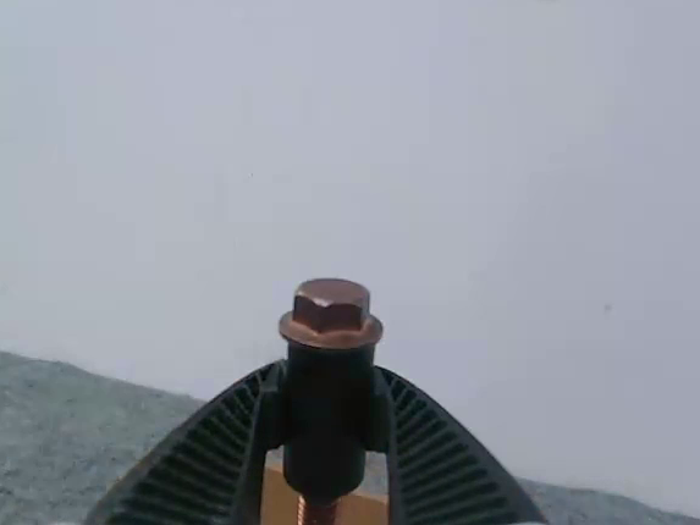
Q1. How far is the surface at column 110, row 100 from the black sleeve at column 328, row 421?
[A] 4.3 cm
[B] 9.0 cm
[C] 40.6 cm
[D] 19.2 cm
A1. [C]

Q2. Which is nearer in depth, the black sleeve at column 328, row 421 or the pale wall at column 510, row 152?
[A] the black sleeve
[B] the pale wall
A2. [A]

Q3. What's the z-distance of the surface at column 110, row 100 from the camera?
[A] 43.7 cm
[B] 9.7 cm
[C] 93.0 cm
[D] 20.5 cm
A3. [A]

